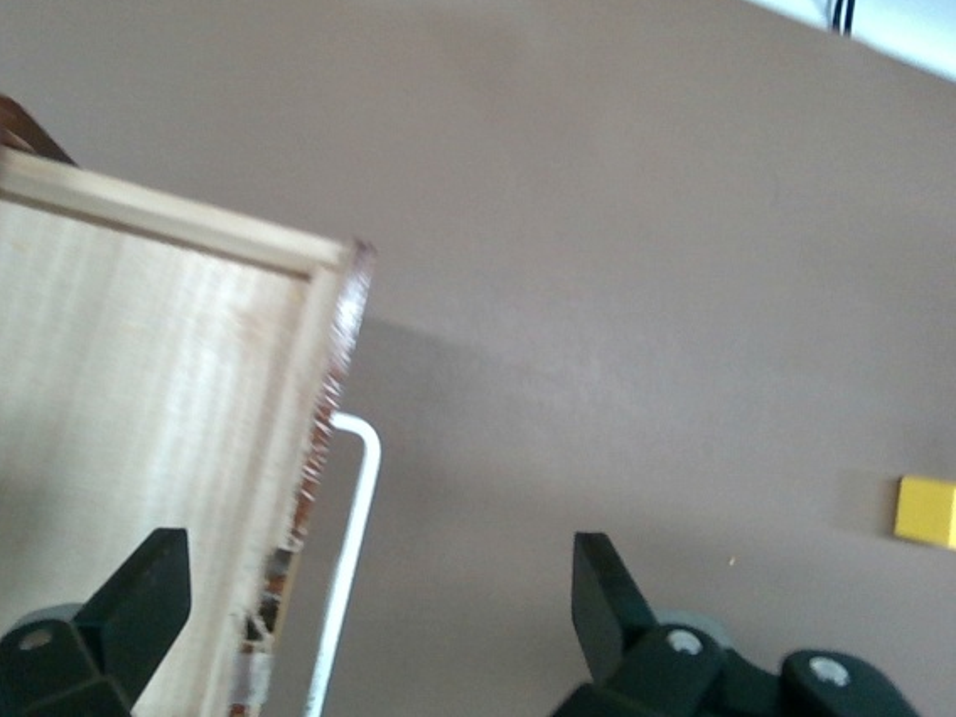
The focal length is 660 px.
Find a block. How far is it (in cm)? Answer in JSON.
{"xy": [928, 498], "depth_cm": 55.5}
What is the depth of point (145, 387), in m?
0.334
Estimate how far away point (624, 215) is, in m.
0.534
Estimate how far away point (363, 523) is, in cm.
46.7
